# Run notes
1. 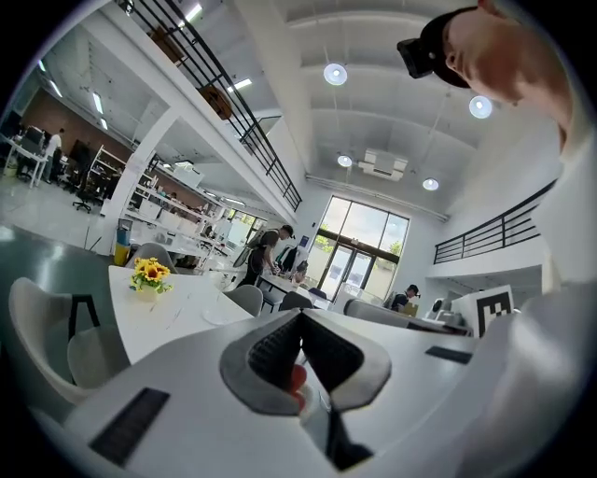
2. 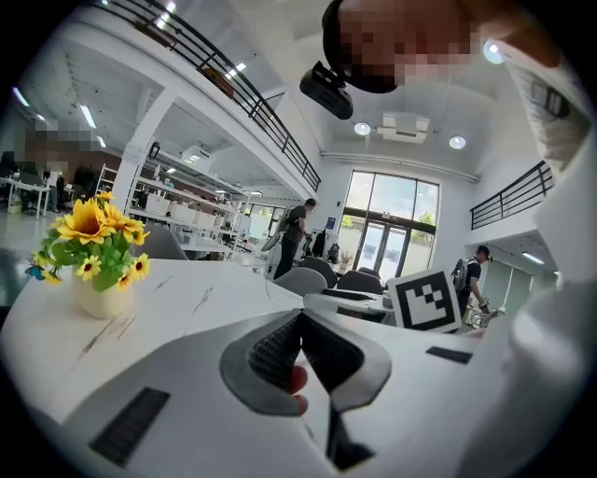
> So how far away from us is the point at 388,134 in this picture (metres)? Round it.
About 3.6 m from the camera.
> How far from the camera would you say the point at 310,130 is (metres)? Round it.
4.4 m or so.
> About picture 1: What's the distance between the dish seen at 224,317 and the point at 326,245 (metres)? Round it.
My estimate is 5.4 m.
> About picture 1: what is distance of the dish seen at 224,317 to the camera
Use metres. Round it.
Looks like 0.7 m.
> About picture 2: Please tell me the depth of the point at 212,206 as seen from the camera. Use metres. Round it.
2.3 m or so.
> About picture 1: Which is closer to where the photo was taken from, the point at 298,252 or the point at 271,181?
The point at 271,181 is the nearer one.
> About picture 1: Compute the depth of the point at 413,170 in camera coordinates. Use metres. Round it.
Approximately 4.2 m.
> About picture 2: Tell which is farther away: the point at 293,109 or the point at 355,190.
Looks like the point at 355,190.
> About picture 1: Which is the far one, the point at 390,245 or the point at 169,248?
The point at 390,245 is deeper.
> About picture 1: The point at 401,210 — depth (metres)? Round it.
5.1 m or so.
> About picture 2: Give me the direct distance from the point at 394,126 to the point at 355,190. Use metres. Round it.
Around 2.8 m.
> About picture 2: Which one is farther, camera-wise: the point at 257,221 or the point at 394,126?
That's the point at 257,221.
